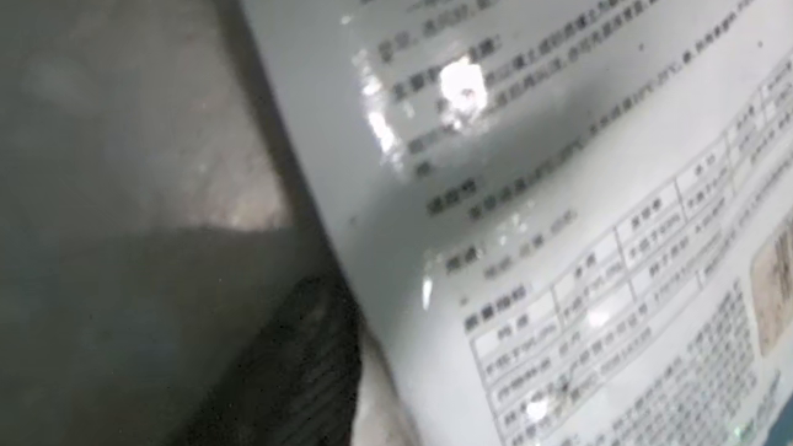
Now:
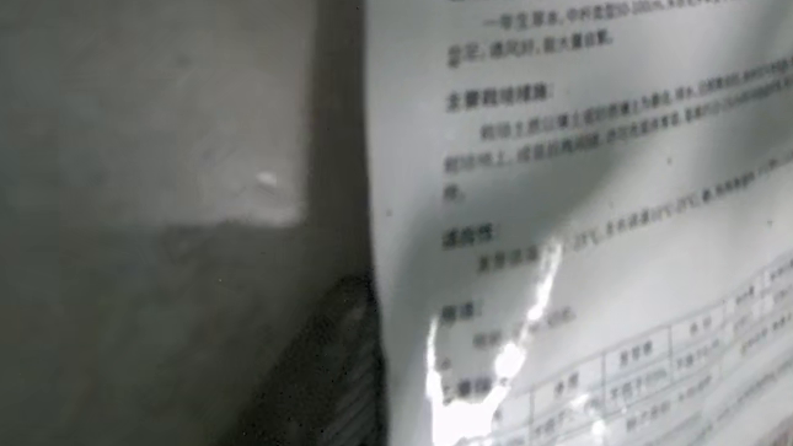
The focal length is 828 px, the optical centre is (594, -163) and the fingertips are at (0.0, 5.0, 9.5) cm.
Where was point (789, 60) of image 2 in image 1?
out of view
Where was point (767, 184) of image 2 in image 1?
[751, 14]
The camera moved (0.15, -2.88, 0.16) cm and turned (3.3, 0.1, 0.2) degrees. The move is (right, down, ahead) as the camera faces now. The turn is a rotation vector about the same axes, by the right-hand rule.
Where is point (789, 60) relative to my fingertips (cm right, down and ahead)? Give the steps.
Match in image 1: out of view, so can't triangulate
Estimated depth ≈ 15.4 cm
Right of the camera ≈ 3.6 cm
Down from the camera ≈ 3.9 cm
From the fingertips = (right, down, depth) - fingertips = (3.6, 3.9, 15.4) - (0.0, 5.0, 9.5) = (3.6, -1.1, 5.9) cm
Between the fingers? no
